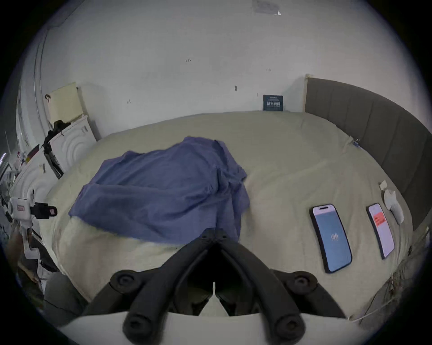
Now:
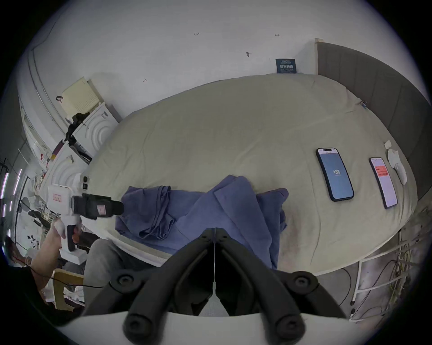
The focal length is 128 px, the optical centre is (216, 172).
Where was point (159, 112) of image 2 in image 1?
[134, 140]
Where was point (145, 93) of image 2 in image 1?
[127, 116]
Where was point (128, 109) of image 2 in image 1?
[109, 129]
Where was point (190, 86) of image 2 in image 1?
[172, 116]
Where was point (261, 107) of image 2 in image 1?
[244, 150]
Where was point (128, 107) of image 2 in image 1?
[109, 127]
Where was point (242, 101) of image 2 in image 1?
[223, 140]
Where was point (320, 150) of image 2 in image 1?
[315, 210]
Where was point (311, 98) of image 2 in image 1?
[300, 139]
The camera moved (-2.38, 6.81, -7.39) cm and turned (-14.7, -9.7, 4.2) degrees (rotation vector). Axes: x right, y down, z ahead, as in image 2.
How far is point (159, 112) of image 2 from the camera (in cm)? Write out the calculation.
Match in image 1: (134, 140)
Lens distortion: too large to triangulate
Depth ~ 77.2 cm
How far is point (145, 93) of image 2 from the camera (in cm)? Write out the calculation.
Match in image 1: (127, 116)
Lens distortion: too large to triangulate
Depth ~ 105.2 cm
